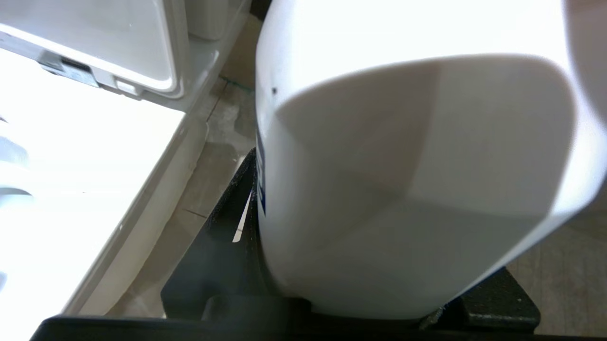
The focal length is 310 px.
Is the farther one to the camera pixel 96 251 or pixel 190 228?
pixel 190 228

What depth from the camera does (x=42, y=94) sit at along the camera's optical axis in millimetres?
304

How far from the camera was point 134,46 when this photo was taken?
0.268 meters

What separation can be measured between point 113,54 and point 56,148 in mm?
108

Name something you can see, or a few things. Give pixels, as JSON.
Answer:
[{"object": "white bottle", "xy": [407, 180]}]

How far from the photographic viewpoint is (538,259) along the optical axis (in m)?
0.894

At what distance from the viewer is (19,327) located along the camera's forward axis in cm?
24.8

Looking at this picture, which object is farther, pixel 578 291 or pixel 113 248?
pixel 578 291

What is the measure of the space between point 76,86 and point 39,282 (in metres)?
0.193

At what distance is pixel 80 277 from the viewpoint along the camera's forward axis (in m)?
0.269

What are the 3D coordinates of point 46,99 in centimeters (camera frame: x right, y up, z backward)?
(-25.8, 7.1, -30.4)

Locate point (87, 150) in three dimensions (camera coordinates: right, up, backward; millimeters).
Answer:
(-214, 19, -299)

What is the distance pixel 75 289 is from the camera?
266 mm

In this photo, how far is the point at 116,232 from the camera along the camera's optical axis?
0.291 m

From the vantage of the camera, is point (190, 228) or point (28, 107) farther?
point (190, 228)

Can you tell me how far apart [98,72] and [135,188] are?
4.79 inches

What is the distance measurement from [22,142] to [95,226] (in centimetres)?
10.8

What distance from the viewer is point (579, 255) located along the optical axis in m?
0.935
